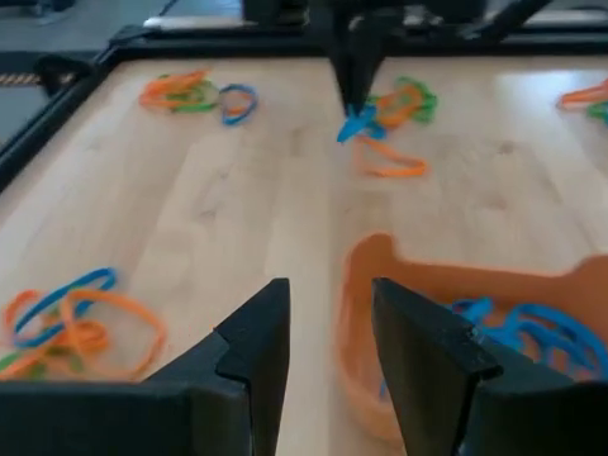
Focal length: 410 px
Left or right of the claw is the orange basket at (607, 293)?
Right
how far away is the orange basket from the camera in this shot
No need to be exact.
Approx. 217 mm
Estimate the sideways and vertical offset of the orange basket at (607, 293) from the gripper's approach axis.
157 mm right; 49 mm down
